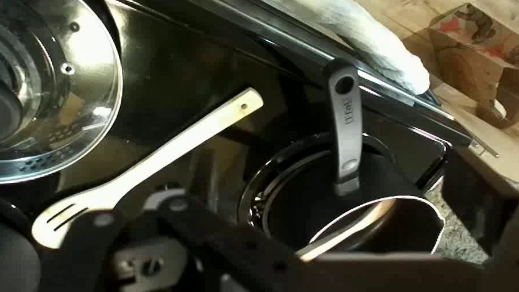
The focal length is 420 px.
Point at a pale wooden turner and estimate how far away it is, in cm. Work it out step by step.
Position in the image: (158, 159)
Opposite edges: (35, 239), (252, 89)
Span in the image = √((252 − 35)² + (239 − 89)²) = 264 px
Real span ≈ 29.6 cm
Distance from the camera = focal length × real span ÷ span in the image = 420 × 29.6 ÷ 264 = 47.1 cm
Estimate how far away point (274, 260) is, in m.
0.09
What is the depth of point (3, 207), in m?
0.45
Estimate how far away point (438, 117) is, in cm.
57.9
